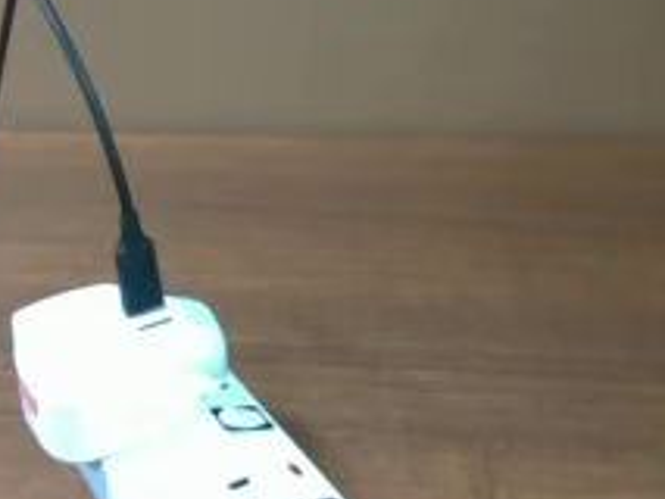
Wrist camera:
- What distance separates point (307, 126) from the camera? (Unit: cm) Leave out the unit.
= 65
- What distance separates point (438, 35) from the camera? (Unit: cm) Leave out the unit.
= 62
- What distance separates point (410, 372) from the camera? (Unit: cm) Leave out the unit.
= 43
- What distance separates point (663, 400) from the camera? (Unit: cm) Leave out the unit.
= 42
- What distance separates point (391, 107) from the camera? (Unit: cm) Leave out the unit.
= 65
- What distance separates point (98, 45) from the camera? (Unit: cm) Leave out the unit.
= 62
